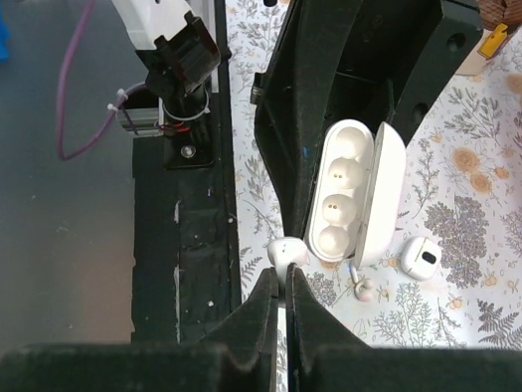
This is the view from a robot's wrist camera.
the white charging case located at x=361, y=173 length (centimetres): 6.0
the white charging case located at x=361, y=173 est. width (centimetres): 3.7
